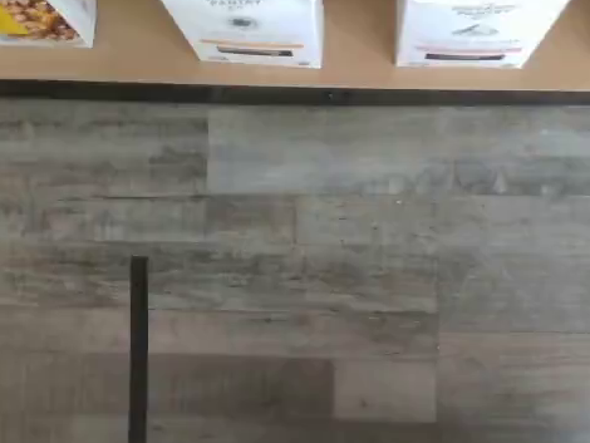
> Estimate depth: pixel column 551, row 331.
The camera is 0.770 meters from pixel column 551, row 331.
> what is distance of pixel column 58, row 412 to the camera
I'd say 0.805 meters.
> What is the distance between the camera and pixel column 417, row 178?
I'd say 0.801 meters.
> Pixel column 58, row 412 and pixel column 417, row 178: distance?
Somewhere around 0.455 meters.
> Pixel column 173, row 116 is how far from the camera?
It's about 0.832 meters away.
> What distance is pixel column 492, row 190 from the camera at?
About 0.793 meters from the camera.
> Work out how far pixel column 463, row 403 is from the camera's viewpoint.
It's about 0.768 meters away.
